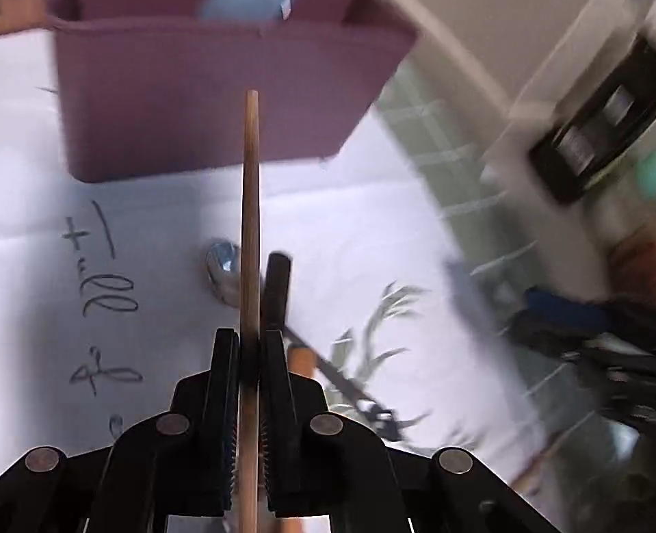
Query: From where this photo was taken, how far away is point [297, 501], in cm? Number only.
Result: 6.9
Query: Please tell me whether point [566, 267] or point [464, 261] is farther from the camera.
Result: point [566, 267]
Query: Is it the case that point [177, 326] lies farther from the camera than point [220, 366]?
Result: Yes
Query: Is point [325, 360] less than 10 centimeters from the camera?
Result: No
Query: Guess how far point [501, 266] is from the lens. Use cm. Number only.
Result: 30.0
Query: distance point [325, 360] and point [464, 261]
Use cm. Number only.
Result: 13.3
